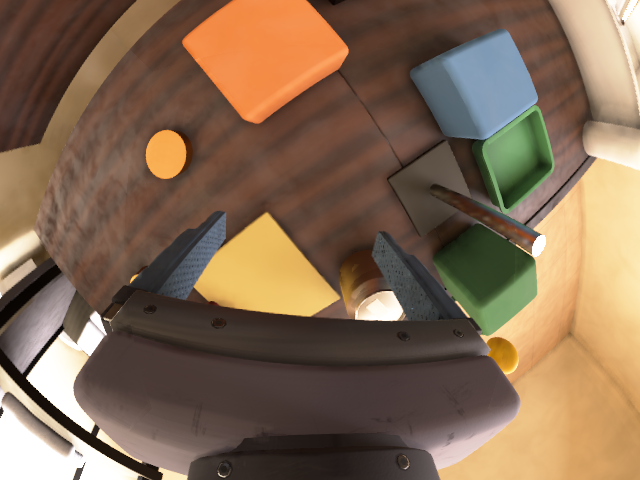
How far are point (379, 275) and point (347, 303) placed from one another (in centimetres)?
4.3

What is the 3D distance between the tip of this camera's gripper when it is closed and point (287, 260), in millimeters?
97

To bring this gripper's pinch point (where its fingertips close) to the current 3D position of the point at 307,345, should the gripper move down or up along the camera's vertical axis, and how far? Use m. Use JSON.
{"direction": "down", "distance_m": 0.035}

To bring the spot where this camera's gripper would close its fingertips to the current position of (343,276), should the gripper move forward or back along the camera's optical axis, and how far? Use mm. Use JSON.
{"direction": "forward", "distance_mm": 69}

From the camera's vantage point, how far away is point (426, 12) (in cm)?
18.9

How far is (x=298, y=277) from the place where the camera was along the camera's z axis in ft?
1.007

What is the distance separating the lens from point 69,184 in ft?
0.754

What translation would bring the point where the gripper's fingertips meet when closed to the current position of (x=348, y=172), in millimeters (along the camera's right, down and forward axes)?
(47, -69, 59)

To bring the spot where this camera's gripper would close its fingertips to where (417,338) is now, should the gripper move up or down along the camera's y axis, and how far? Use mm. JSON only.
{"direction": "down", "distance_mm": 38}

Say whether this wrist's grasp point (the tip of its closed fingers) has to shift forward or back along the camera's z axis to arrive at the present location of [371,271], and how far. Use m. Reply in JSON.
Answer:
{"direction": "forward", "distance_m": 0.039}

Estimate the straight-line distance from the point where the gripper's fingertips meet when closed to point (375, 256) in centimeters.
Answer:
6.5

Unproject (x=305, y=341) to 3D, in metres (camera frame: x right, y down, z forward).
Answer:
(-0.004, 0.029, 0.067)

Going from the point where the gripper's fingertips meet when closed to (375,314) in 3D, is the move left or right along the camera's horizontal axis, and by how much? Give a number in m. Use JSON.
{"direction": "right", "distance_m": 0.070}

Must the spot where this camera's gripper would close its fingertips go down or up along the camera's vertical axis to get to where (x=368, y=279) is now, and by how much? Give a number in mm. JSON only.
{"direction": "down", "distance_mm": 43}

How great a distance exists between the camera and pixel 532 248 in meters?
0.124

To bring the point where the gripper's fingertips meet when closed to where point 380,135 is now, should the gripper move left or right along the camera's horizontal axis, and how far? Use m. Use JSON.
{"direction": "right", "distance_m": 0.082}

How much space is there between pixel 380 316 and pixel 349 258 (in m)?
0.080

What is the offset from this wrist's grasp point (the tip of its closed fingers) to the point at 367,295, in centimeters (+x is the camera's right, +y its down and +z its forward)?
(6.0, 5.7, 1.9)

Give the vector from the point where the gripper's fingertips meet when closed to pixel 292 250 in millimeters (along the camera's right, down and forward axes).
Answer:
(-17, 17, 84)

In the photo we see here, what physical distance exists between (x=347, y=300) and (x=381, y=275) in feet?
0.139
